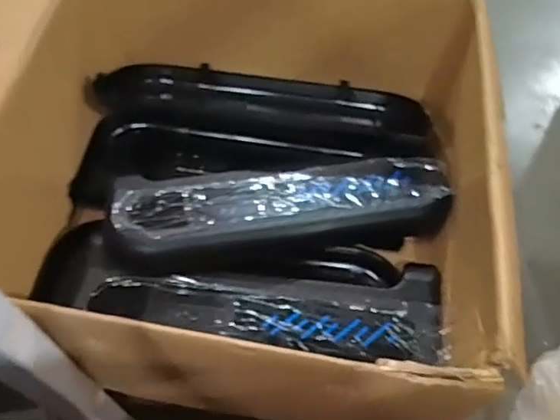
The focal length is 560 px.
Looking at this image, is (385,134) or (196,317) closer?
(196,317)

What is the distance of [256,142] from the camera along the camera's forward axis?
0.914m

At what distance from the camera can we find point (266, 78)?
3.129 feet

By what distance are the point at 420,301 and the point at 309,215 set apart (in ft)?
0.598

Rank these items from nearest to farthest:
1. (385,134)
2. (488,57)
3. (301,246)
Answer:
1. (488,57)
2. (301,246)
3. (385,134)

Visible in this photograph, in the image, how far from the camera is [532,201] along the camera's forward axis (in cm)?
123.4

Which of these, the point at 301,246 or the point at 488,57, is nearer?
the point at 488,57

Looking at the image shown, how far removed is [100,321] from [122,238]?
201 mm

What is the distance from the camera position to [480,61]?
68.3 centimetres

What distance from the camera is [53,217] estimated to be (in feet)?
2.486

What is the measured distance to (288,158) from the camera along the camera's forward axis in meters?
0.912

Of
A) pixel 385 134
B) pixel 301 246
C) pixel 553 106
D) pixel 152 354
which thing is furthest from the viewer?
pixel 553 106

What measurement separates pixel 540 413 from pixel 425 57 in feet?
1.784

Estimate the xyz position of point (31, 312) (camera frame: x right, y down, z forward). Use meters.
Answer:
(-0.215, 0.088, 0.486)

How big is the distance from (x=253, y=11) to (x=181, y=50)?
13.7cm

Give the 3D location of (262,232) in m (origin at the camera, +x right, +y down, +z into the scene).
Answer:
(-0.023, 0.030, 0.739)

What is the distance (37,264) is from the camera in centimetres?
74.0

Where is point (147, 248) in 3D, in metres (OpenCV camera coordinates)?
(-0.164, 0.048, 0.697)

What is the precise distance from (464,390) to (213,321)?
0.321 m

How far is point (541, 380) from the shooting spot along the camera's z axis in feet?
1.548

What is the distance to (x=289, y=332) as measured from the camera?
69.4 cm

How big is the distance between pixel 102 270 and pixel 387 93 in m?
0.517
